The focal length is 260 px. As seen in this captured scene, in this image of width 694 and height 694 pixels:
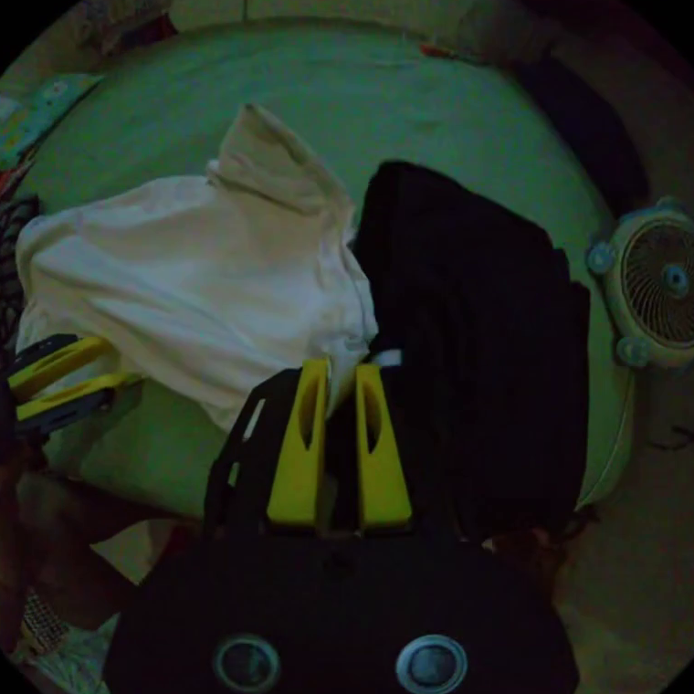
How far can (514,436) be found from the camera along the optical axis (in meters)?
0.220

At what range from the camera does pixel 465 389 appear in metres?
0.220

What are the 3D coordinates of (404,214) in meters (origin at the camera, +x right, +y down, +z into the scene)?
(0.060, -0.141, 0.249)

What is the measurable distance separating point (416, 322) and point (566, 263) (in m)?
0.314

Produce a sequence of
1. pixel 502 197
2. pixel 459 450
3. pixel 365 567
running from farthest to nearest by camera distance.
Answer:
pixel 502 197 > pixel 459 450 > pixel 365 567

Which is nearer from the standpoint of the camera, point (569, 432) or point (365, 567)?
point (365, 567)

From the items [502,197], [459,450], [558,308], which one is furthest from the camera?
[502,197]

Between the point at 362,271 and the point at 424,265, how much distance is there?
6.3 cm

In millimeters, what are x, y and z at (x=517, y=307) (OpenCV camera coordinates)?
(190, -49, 250)

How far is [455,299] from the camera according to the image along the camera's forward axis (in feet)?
0.757

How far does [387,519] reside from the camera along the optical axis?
56mm

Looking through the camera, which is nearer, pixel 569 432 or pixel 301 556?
pixel 301 556

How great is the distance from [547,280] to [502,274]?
98 mm

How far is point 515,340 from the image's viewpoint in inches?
9.43

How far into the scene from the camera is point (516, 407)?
22.6 cm

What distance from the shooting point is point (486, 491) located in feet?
0.700

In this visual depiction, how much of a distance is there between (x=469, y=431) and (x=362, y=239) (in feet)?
0.743

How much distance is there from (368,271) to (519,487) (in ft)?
0.931

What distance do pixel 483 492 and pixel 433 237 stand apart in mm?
268

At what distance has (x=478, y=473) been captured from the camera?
0.213 meters

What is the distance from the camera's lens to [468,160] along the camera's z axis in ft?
1.365

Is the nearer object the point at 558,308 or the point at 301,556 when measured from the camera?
the point at 301,556

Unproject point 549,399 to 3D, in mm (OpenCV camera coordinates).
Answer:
(233, 54, 236)
